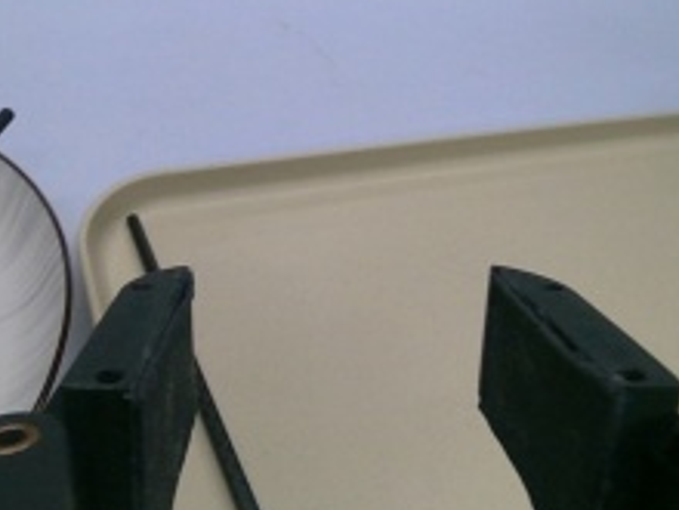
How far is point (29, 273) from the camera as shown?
0.186 m

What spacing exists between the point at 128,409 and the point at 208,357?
13.1cm

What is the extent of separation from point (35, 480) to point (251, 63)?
0.955 feet

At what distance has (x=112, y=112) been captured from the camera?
10.93 inches

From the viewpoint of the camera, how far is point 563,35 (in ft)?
1.367

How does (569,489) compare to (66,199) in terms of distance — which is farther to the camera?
(66,199)

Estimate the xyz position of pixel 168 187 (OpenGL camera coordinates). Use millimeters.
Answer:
(-62, 25, -239)

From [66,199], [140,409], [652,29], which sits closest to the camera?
[140,409]

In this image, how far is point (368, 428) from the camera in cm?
19.4

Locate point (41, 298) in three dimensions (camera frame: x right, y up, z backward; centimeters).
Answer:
(-8.2, -1.2, -17.7)

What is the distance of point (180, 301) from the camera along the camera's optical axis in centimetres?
9.3

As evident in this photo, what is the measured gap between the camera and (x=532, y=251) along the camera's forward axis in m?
0.265

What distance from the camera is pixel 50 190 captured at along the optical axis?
0.238 meters

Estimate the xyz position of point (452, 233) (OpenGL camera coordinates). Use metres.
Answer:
(0.042, 0.008, -0.263)

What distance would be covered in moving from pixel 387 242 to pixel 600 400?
179mm

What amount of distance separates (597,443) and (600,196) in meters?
0.244

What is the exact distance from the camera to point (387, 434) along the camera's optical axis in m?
0.194

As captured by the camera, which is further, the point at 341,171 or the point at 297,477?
the point at 341,171

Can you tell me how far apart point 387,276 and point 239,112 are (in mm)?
108

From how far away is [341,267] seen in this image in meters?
0.239

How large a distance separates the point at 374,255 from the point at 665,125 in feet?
0.602

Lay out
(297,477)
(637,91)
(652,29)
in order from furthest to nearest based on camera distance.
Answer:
1. (652,29)
2. (637,91)
3. (297,477)

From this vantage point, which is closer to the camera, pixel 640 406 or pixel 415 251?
pixel 640 406
